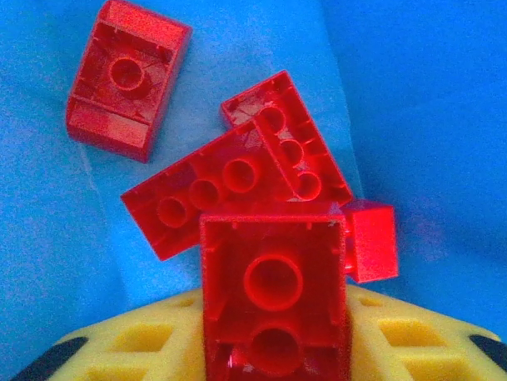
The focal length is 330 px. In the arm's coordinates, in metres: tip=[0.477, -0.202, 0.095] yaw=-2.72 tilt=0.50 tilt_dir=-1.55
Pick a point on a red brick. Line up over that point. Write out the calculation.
Red brick: pixel (273, 273)
Going straight down, the gripper lands at: (275, 304)
Offset right in the picture ~ -0.004 m
Offset up in the picture ~ 0.014 m
Picture right, in the arm's axes = (cos(yaw), sin(yaw)) = (cos(-2.72), sin(-2.72)) = (-0.912, -0.409)
Picture up, in the arm's axes = (-sin(yaw), cos(yaw)) = (0.409, -0.912)
Move = offset right * picture right + offset up * picture up = -0.004 * (-0.912, -0.409) + 0.014 * (0.409, -0.912) = (0.009, -0.011) m
Goal = tip + move = (0.477, -0.202) + (0.009, -0.011) = (0.486, -0.213) m
Distance to move = sqrt(0.009**2 + (-0.011)**2) = 0.014 m
Already lined up (within 0.02 m)? 0.014 < 0.02, so yes
